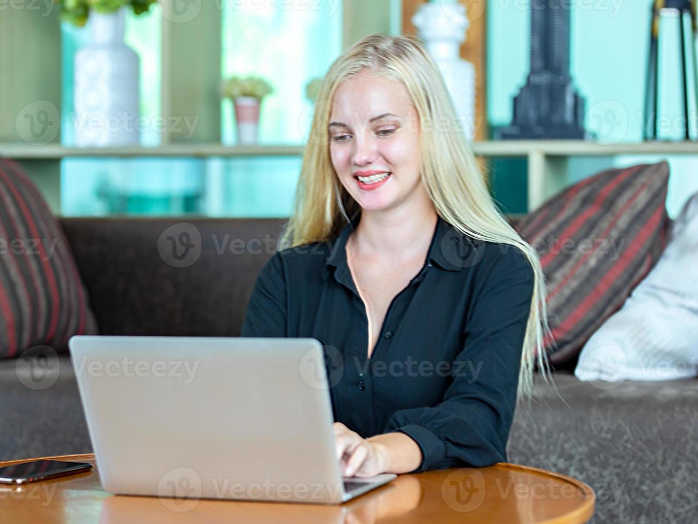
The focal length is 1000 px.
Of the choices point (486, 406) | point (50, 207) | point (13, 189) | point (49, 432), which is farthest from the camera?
point (50, 207)

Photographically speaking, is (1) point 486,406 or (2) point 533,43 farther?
(2) point 533,43

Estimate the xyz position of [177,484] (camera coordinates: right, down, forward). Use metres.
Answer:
(-0.18, 0.24, 1.06)

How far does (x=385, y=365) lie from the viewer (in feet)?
4.97

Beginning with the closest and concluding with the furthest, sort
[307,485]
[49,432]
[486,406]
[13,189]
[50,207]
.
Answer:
1. [307,485]
2. [486,406]
3. [49,432]
4. [13,189]
5. [50,207]

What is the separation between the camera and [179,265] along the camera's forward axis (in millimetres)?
2721

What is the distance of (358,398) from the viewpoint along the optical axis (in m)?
1.54

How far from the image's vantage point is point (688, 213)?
89.6 inches

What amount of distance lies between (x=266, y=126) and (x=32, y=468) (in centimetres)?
229

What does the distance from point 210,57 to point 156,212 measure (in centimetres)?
58

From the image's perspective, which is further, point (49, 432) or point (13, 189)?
point (13, 189)

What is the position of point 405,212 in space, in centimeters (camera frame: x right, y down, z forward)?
(9, -8, 163)

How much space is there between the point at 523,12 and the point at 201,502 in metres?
2.49

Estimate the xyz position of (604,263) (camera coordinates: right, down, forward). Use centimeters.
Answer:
(58, 0, 228)

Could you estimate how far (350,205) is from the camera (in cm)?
175

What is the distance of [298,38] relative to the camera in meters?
3.40

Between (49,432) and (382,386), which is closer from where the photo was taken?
(382,386)

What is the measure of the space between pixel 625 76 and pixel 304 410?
2418mm

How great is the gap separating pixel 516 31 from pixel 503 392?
2.04 meters

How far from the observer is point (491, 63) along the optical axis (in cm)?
320

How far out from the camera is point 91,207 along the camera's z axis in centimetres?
355

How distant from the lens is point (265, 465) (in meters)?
1.02

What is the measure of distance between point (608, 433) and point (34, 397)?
118 cm
